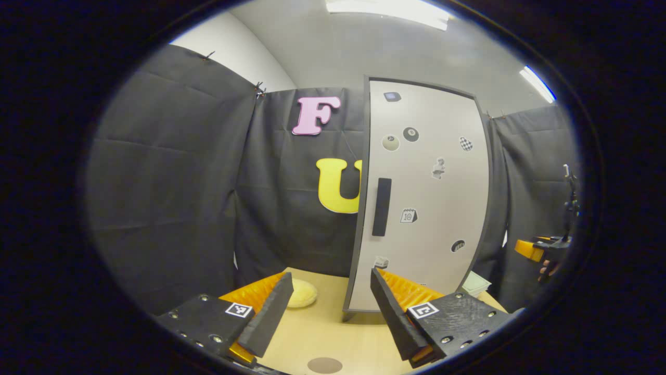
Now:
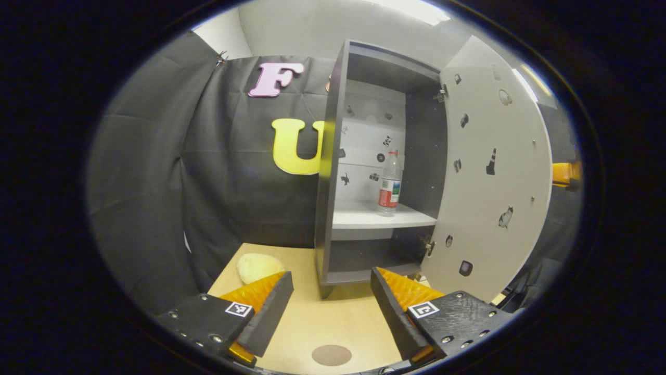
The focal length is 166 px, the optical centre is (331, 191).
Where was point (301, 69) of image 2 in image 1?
[337, 103]
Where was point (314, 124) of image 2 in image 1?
[356, 163]
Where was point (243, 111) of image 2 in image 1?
[289, 150]
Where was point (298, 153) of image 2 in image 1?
[341, 192]
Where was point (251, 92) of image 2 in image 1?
[294, 131]
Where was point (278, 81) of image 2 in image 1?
[318, 118]
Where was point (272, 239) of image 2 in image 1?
[314, 267]
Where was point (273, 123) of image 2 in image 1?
[318, 162]
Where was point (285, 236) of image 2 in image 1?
[326, 265]
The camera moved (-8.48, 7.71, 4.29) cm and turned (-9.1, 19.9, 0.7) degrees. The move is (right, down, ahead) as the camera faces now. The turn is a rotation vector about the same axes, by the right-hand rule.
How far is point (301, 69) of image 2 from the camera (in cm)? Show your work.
In image 1: (337, 103)
Lens distortion: too large to triangulate
Estimated depth ≈ 75.6 cm
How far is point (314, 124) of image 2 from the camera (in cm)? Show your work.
In image 1: (356, 163)
Lens distortion: too large to triangulate
Estimated depth ≈ 79.8 cm
